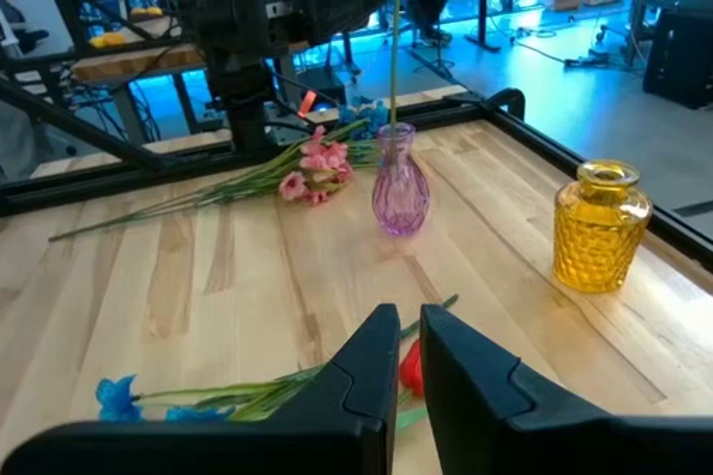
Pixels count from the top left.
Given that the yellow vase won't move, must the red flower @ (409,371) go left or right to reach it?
right
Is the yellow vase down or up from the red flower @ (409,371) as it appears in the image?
up
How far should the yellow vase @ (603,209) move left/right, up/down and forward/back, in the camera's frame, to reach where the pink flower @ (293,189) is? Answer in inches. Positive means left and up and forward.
+10.8, +1.6, +7.9
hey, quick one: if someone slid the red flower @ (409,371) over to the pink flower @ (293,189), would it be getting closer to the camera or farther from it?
farther
